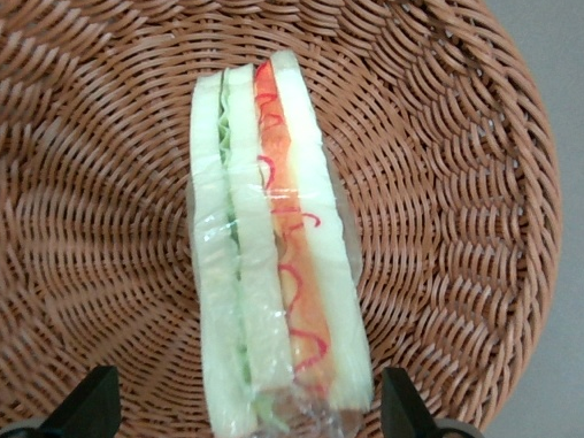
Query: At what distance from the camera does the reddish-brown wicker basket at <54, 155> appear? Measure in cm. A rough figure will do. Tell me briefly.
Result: Approximately 22 cm.
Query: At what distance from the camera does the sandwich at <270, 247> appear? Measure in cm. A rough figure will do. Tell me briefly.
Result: Approximately 14 cm.
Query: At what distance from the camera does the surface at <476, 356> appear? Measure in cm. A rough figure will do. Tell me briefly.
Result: Approximately 21 cm.
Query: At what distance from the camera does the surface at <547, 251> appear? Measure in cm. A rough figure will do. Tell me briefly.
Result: Approximately 19 cm.
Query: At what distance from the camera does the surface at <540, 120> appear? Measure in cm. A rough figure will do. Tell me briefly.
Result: Approximately 18 cm.
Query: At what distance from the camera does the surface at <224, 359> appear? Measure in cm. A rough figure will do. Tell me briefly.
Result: Approximately 13 cm.
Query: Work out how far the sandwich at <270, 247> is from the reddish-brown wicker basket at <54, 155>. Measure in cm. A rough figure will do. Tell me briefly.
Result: 14 cm or so.
